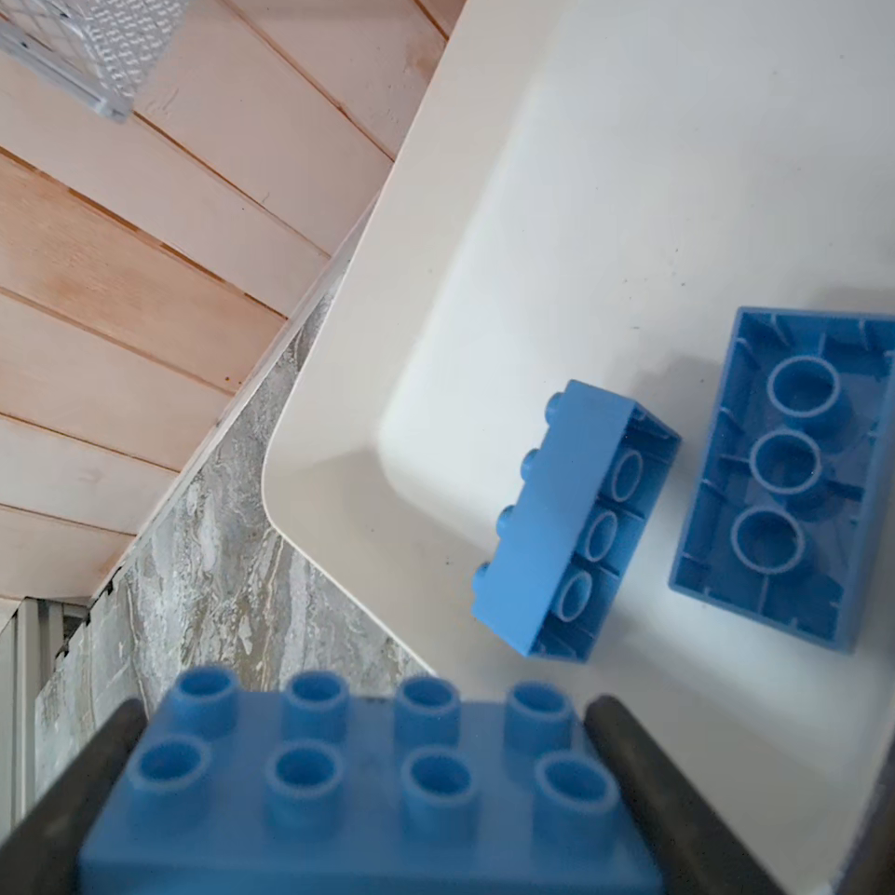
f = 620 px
Does the white tray seen at (792,74) or the blue brick seen at (599,466) sit farther from the camera?
Answer:
white tray
Longest visible extent of the blue brick seen at (599,466)? Report lengths in mm. Just the number.
Answer:
63
Camera distance of the blue lego seen at (313,815)? Report lengths in mm. Just the number.
Answer:
67
